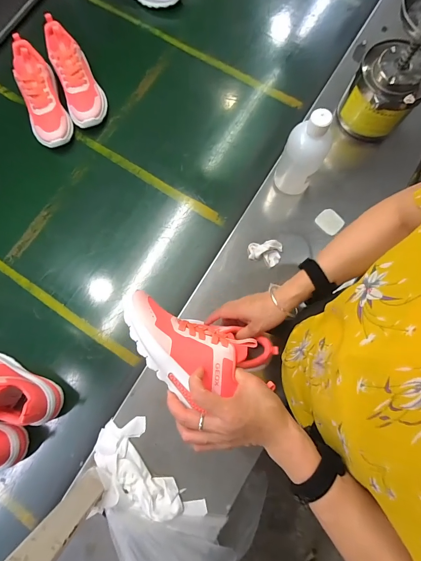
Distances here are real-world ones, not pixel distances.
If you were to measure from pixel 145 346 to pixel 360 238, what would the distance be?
322 mm

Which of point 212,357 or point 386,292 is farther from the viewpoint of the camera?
point 212,357

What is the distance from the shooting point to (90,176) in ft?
2.299

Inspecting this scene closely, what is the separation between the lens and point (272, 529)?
3.675 feet

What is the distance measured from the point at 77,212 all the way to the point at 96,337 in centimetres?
29.0

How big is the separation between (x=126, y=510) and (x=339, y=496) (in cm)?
37.3

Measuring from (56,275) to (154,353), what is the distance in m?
0.399

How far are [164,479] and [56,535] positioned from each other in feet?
0.705

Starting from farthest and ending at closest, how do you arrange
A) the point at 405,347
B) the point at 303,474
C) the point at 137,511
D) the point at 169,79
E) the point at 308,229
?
the point at 169,79 → the point at 308,229 → the point at 137,511 → the point at 303,474 → the point at 405,347

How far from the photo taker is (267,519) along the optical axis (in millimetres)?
1130

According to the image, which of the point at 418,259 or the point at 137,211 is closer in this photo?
the point at 418,259

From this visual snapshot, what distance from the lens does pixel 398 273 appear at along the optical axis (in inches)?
10.30

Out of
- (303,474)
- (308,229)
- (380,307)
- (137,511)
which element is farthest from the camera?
(308,229)

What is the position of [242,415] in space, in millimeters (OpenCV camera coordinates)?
(35, 150, 323)

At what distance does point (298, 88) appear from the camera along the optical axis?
82.9 centimetres

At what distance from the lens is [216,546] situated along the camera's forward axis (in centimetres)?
48.9

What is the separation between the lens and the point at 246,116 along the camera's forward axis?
76.1 cm

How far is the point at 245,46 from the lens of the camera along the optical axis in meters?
0.827

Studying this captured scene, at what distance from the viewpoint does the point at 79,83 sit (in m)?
0.691

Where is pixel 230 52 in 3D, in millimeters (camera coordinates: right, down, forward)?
(49, -601, 829)

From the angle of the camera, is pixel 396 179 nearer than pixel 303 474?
No

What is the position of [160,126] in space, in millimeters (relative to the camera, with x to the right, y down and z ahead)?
(-130, -385, 767)

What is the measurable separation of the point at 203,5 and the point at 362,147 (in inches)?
23.78
